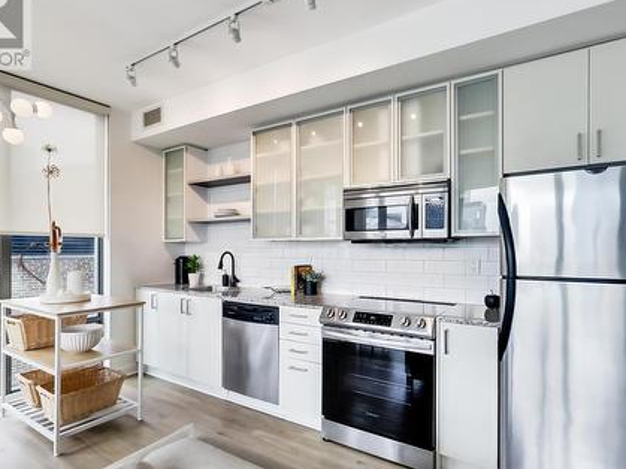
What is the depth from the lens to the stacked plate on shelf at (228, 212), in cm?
390.3
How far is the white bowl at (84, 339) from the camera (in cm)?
278.7
